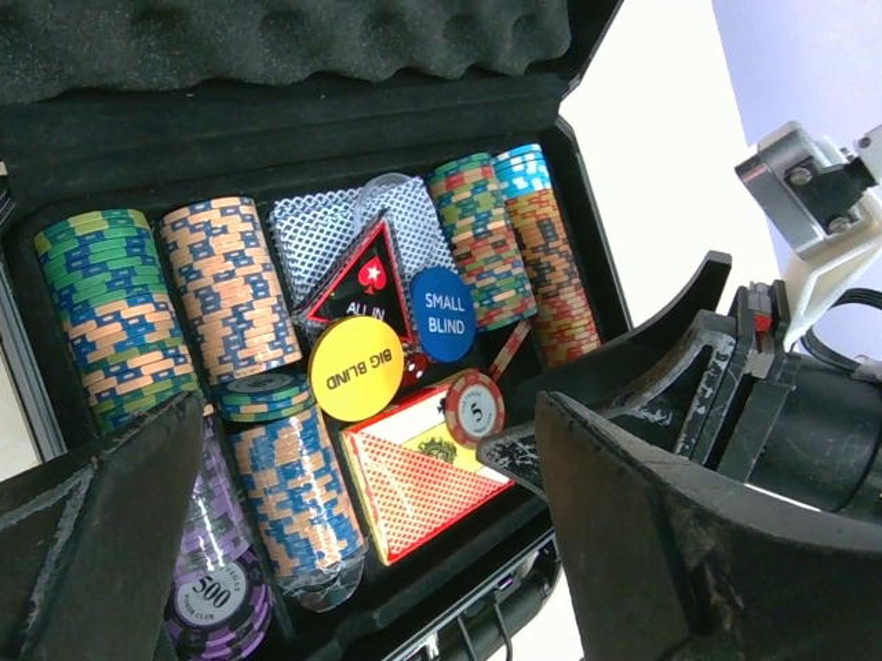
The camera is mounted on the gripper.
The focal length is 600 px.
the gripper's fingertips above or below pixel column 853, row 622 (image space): above
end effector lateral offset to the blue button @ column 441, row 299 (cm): right: 4
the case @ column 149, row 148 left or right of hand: left
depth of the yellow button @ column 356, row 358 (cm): 26
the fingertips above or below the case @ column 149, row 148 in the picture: below
